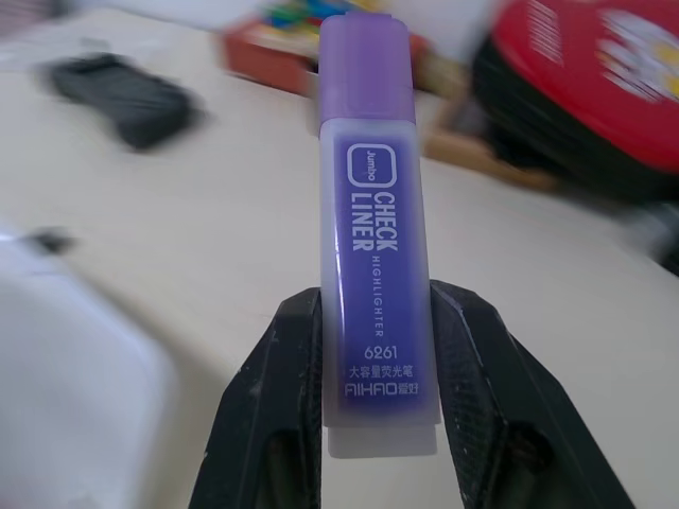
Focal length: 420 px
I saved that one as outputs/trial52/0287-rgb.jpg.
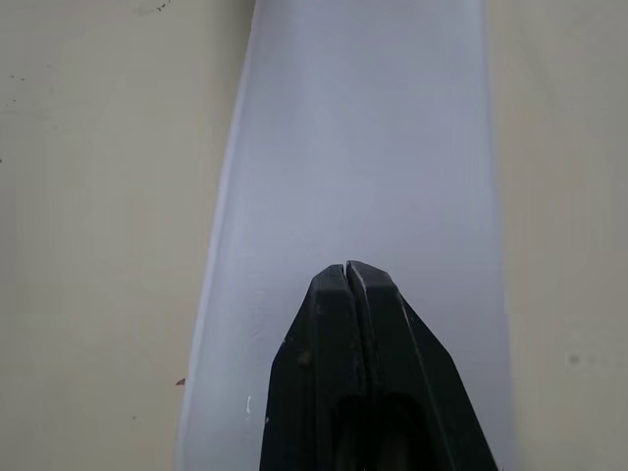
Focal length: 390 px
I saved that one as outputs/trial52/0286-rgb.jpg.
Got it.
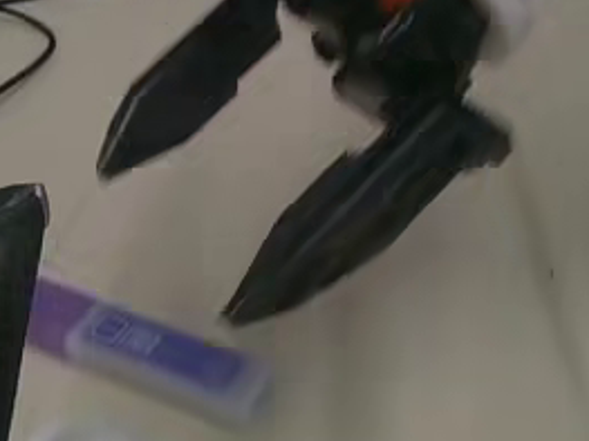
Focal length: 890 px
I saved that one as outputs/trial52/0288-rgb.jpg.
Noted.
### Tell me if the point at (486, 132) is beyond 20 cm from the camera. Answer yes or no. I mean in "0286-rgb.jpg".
No.

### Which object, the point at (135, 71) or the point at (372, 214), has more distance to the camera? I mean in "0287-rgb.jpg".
point at (135, 71)

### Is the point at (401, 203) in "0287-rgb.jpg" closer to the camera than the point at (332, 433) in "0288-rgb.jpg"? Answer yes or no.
Yes.

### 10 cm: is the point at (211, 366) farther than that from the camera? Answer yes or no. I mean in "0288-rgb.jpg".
Yes.

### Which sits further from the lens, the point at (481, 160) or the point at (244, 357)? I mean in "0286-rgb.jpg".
point at (481, 160)

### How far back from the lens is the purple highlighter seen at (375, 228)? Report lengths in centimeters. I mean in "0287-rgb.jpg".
9.5

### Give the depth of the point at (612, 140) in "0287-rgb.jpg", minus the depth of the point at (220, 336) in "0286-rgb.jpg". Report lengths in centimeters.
20.6

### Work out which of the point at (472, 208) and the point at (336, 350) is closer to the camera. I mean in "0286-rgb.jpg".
point at (336, 350)

